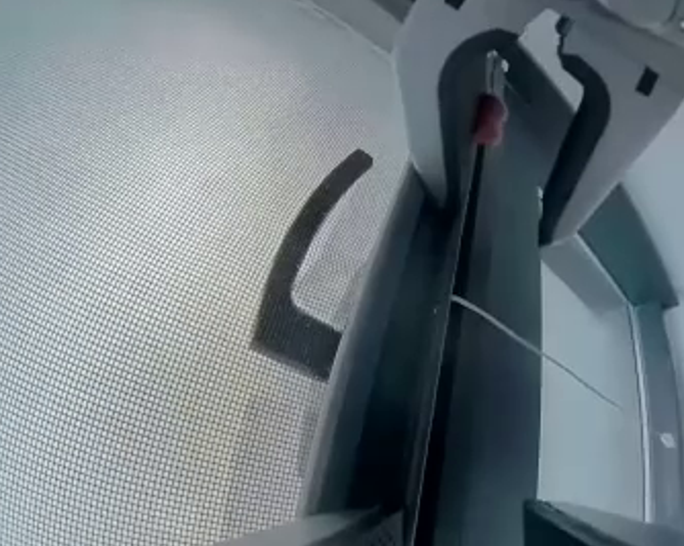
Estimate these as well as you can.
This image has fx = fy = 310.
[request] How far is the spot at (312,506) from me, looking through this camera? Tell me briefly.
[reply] Roughly 7.7 cm.
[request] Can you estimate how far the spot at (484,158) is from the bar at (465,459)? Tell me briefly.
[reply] Looks like 16.4 cm.
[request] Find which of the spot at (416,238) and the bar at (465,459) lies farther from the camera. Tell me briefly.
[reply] It would be the spot at (416,238).
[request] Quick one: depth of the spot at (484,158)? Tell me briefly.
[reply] Estimated at 17.2 cm.
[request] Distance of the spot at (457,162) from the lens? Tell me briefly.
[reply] It's roughly 14.1 cm from the lens.
